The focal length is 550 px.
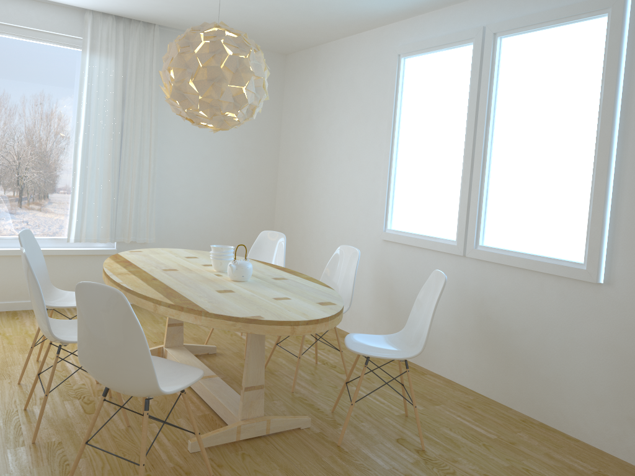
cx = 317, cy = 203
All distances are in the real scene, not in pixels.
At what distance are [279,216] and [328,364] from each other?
2342mm

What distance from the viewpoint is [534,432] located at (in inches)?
123

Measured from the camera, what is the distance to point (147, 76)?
5237mm

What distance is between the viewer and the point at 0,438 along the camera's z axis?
2.62 m

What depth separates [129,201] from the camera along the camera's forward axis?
5199 mm

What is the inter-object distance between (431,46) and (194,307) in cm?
273

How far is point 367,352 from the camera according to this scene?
287 cm

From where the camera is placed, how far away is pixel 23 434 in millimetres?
2676

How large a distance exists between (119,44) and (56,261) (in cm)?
208

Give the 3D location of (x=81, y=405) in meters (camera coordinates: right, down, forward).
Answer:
(-1.31, 1.12, 3.04)

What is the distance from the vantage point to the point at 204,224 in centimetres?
572

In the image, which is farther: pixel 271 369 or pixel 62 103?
pixel 62 103

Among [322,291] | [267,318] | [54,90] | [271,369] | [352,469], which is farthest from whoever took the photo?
[54,90]

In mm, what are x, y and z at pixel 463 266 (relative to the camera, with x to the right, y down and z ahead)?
(1023, 445, 3845)

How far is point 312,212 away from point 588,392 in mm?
3063

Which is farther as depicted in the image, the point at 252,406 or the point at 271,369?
the point at 271,369

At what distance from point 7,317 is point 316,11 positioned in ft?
11.8

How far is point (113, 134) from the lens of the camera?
200 inches

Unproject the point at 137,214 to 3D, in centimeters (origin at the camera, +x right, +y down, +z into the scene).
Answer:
(-172, 11, 525)

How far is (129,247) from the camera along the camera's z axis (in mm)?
5326

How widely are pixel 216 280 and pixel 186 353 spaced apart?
0.89m

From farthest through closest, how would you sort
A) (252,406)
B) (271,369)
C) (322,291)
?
(271,369)
(322,291)
(252,406)

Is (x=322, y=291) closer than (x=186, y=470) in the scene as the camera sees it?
No
